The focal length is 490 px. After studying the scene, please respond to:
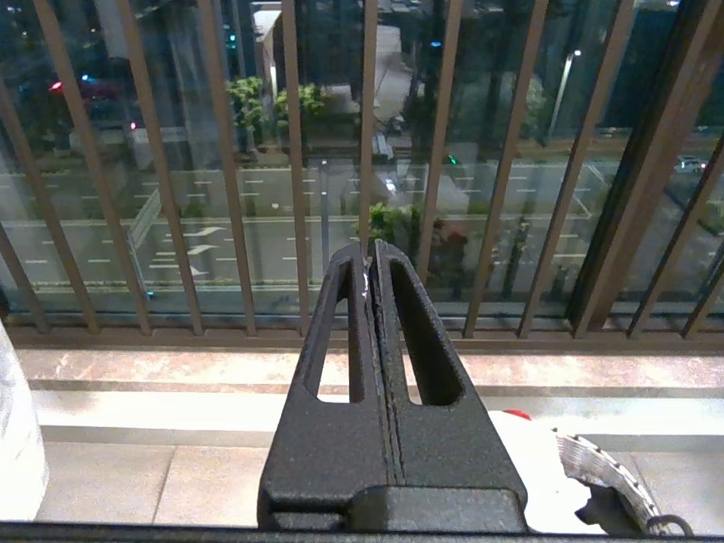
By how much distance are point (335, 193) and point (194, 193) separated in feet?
0.96

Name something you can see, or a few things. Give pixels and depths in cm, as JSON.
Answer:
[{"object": "basket", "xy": [594, 468], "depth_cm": 91.5}]

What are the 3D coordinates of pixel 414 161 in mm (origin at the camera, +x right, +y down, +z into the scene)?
(101, -214, 973)

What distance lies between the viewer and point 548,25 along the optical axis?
831mm

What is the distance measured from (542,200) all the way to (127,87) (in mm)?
829

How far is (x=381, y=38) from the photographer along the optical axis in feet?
2.73

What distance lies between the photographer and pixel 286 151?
3.133ft

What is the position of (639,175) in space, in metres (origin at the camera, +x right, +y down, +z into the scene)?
(0.521, -0.181, 0.971)

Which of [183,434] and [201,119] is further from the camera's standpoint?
[183,434]

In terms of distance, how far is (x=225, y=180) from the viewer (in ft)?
3.23

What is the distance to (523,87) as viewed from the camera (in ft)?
2.91

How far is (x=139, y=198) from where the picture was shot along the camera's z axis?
101.4 centimetres

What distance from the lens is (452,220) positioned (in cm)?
105.6

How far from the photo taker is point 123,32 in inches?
31.79

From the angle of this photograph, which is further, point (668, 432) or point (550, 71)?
point (668, 432)

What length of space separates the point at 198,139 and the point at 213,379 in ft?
1.87

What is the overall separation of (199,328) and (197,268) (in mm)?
168
